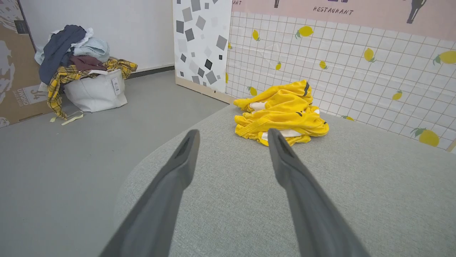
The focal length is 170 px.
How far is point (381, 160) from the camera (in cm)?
32.1
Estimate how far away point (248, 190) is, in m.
0.259
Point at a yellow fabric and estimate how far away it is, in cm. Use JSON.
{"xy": [290, 113], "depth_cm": 33.0}
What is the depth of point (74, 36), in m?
0.910
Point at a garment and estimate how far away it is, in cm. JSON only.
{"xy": [70, 36], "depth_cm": 88.7}
